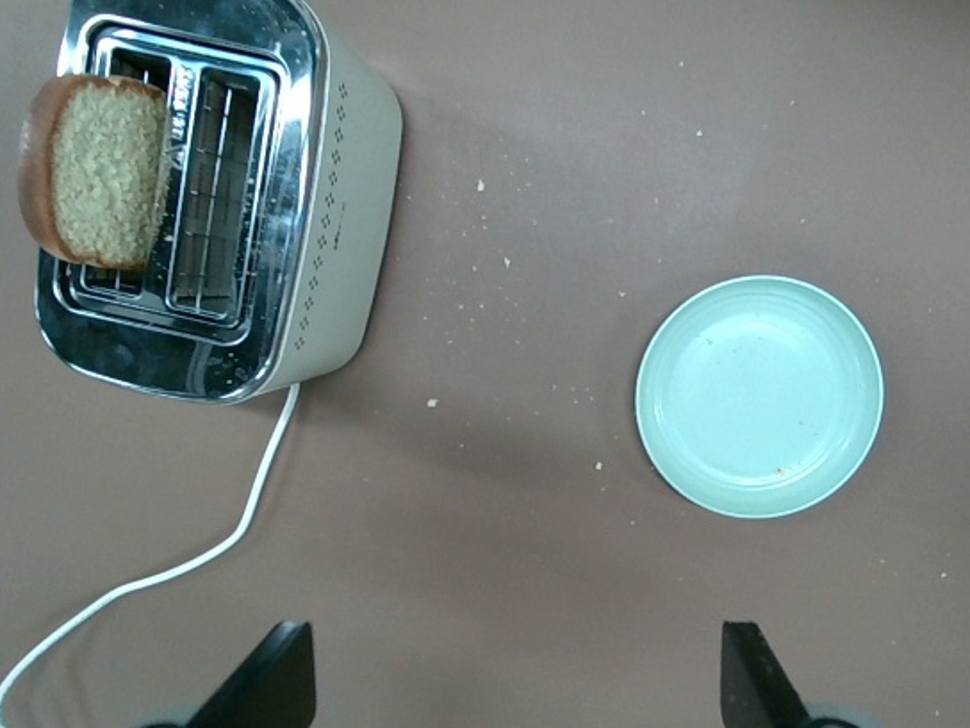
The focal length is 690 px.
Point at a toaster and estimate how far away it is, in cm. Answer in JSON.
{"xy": [246, 304], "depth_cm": 40.1}
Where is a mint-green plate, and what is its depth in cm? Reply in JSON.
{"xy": [758, 377], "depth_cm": 56.9}
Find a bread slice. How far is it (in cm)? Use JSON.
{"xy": [91, 188], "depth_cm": 37.1}
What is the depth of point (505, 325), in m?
0.578
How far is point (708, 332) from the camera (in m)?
0.565
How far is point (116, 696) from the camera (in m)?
0.636
